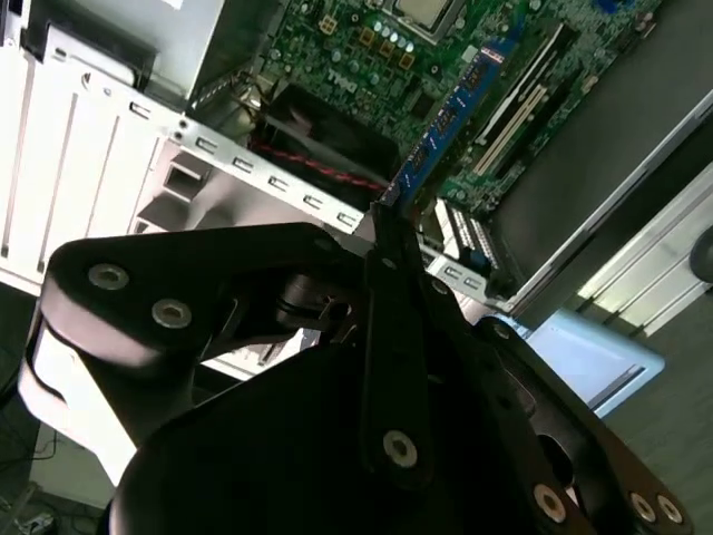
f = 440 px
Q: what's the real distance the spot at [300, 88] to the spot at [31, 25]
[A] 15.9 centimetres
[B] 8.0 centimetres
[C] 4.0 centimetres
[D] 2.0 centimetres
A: [A]
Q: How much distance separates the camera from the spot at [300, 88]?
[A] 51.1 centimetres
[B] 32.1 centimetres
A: [B]
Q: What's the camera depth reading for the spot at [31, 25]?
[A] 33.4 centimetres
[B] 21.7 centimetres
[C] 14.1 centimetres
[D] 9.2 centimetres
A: [B]
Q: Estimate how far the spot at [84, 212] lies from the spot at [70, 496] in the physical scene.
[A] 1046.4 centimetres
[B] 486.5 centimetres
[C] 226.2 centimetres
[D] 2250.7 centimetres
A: [C]
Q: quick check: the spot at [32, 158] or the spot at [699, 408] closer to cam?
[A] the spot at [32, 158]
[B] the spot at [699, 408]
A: [A]
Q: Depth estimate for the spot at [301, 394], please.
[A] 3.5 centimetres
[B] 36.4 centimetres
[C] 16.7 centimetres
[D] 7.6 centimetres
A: [D]
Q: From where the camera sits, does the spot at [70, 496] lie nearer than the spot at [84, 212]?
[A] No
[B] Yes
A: [A]
